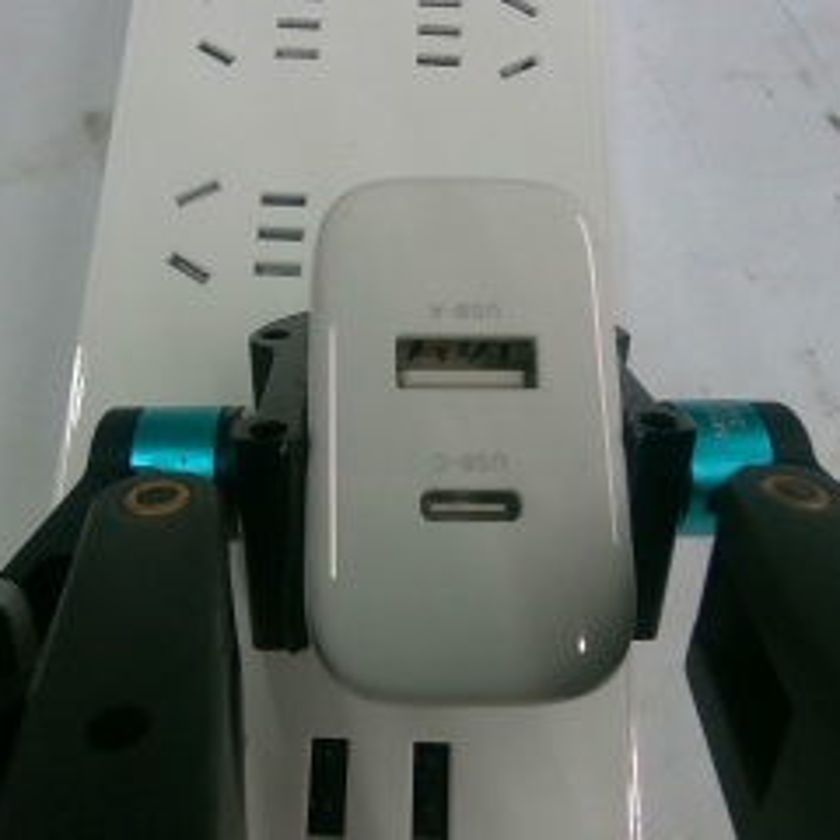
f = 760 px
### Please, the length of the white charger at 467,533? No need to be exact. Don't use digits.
two inches

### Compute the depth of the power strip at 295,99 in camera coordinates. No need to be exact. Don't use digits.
five inches

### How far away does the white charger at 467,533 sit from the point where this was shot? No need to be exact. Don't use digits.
three inches

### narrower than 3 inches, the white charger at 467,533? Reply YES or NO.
YES

